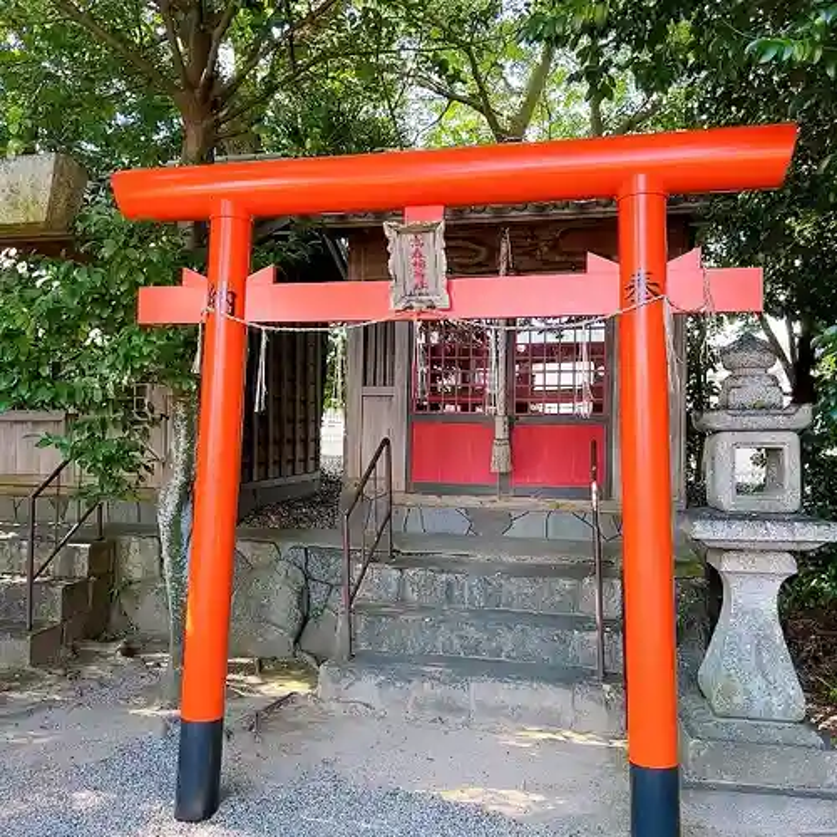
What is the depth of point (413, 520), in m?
7.812
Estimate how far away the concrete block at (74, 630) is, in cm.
672.9
